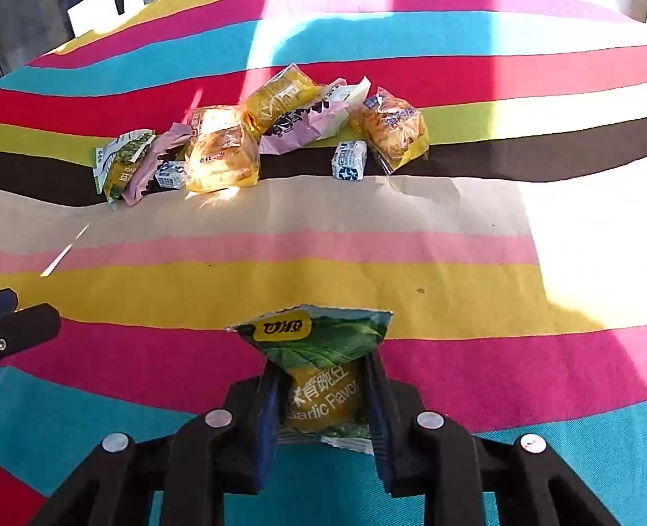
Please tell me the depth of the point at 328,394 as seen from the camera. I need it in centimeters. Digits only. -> 9.8
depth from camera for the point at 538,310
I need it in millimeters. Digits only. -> 146
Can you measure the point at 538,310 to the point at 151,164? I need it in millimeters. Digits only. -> 299
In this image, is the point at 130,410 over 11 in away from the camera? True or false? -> false
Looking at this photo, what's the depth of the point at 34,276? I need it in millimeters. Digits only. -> 209
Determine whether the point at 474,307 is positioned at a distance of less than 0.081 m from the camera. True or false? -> false
